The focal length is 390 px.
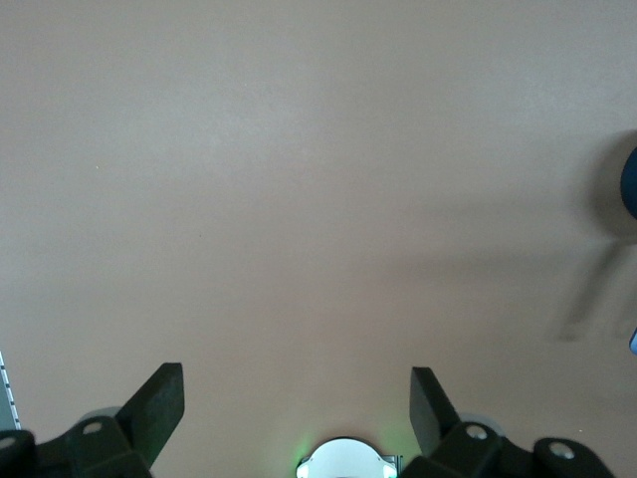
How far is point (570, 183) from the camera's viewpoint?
0.592 meters

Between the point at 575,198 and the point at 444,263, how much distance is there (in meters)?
0.223

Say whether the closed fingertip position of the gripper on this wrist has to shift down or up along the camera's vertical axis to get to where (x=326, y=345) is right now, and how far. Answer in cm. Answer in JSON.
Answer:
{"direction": "down", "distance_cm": 11.8}

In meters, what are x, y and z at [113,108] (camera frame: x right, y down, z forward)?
(-0.342, -0.222, 0.629)

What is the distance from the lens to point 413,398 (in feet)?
0.475

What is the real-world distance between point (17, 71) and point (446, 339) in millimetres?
842

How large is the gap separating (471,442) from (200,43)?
0.656 metres

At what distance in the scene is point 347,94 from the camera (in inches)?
23.38

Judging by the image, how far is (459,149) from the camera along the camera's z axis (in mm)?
597

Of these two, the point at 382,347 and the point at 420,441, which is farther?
the point at 382,347

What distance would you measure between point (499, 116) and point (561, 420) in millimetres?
538

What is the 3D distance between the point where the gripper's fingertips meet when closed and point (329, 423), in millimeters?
616

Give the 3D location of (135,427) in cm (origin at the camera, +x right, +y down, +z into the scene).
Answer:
(-5.6, 5.5, 11.5)

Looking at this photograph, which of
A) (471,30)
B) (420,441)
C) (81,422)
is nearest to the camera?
(81,422)

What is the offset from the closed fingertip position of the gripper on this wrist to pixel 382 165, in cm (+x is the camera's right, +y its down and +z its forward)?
(10.7, -18.5, 44.7)

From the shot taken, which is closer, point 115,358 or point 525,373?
point 525,373

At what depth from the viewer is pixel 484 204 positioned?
0.610 metres

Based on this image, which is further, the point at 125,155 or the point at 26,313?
the point at 26,313

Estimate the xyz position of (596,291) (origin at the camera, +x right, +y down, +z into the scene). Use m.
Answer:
(0.448, 0.078, 0.622)

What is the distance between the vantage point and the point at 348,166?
61.6cm

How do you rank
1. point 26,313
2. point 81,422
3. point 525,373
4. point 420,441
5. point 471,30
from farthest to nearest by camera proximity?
point 26,313, point 525,373, point 471,30, point 420,441, point 81,422

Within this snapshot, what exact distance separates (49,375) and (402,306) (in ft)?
2.270

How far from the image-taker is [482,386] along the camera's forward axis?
67.4 centimetres

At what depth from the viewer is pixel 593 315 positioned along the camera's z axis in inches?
24.83

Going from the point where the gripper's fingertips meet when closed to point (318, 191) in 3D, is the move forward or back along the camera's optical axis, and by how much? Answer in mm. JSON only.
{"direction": "forward", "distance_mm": 464}

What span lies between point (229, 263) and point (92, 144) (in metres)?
0.304

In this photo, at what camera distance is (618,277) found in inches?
24.19
